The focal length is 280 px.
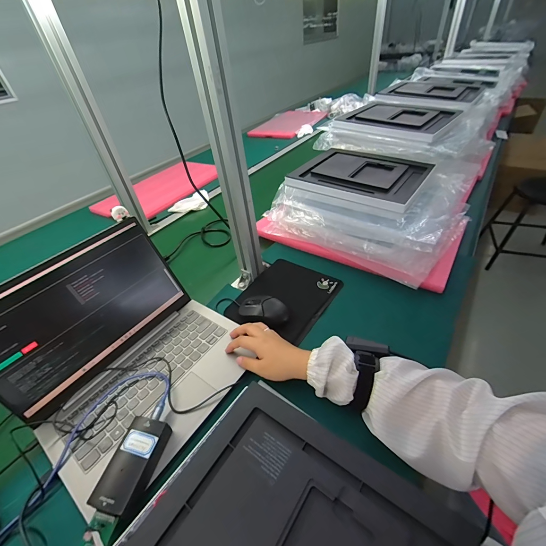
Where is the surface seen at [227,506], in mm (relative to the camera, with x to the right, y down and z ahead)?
(-52, 266, 321)

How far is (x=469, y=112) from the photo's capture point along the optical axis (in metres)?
0.83

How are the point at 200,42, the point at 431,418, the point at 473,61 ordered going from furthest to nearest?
the point at 473,61, the point at 200,42, the point at 431,418

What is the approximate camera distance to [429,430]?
33.9 centimetres

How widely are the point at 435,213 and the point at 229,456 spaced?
587mm

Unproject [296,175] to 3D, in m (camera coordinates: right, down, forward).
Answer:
(0.062, -0.250, 0.727)

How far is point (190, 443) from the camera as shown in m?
0.40

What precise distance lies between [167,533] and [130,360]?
0.917 ft

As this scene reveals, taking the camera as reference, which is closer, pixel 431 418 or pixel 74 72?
pixel 431 418

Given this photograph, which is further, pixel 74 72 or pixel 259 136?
pixel 259 136

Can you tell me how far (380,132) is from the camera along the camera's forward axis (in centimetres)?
78.2

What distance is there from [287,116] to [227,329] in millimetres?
1739

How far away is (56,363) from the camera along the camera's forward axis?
18.08 inches

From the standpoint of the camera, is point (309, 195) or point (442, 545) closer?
point (442, 545)

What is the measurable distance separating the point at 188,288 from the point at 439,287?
57.0cm

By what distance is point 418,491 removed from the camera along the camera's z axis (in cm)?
30.9

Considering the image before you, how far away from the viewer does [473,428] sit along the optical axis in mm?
315

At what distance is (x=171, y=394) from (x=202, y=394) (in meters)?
0.05

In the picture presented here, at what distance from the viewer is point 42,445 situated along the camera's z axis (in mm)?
416

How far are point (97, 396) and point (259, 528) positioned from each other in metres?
0.33

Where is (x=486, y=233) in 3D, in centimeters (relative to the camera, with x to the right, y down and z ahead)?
(123.4, -22.8, 163.0)

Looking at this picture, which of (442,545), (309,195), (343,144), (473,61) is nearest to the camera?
(442,545)

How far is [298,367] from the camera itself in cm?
43.1
